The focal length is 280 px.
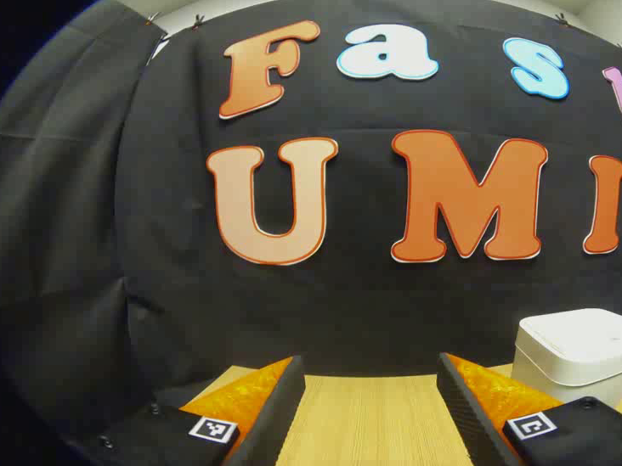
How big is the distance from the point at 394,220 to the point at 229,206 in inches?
15.74

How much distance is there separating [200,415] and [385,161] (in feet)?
1.958

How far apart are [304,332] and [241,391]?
0.558m

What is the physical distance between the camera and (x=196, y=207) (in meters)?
0.699

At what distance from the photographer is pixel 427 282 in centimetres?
55.9

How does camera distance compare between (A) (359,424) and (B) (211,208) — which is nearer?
(A) (359,424)

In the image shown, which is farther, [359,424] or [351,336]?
[351,336]

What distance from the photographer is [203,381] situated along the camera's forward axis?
0.698 metres

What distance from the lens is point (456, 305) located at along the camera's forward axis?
0.542 meters

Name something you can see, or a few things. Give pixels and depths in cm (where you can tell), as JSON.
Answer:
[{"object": "white desktop bin", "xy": [581, 350]}, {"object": "wooden table", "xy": [369, 431], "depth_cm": 39.6}]

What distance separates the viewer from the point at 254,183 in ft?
2.119

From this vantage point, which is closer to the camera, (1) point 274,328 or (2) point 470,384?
(2) point 470,384

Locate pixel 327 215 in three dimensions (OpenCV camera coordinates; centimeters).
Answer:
(3.6, -4.5, 60.4)

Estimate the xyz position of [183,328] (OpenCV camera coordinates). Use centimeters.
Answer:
(-39.0, 30.8, 69.7)

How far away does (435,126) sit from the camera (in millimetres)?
536

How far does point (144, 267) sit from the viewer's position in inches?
26.48

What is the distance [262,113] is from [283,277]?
0.477 metres

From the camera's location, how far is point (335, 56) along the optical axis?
0.592 meters
